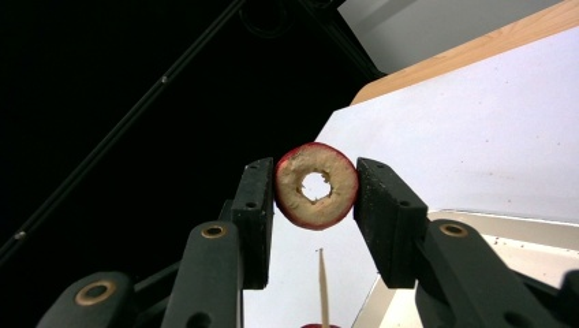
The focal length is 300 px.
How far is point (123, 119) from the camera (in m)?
1.102
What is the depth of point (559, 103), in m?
0.240
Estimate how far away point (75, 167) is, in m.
1.045
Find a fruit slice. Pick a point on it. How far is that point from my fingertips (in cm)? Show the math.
Where the fingertips would meet: at (312, 181), depth ≈ 11.2 cm
Fruit slice: at (314, 215), depth ≈ 8.0 cm
Forward = object depth − fingertip depth = 8.0 − 11.2 = -3.2 cm
Right of the fingertips ≈ -0.2 cm
Down from the fingertips ≈ 0.7 cm
Total distance = √(forward² + right² + down²) = √((-3.2)² + (-0.2)² + 0.7²) = 3.3 cm
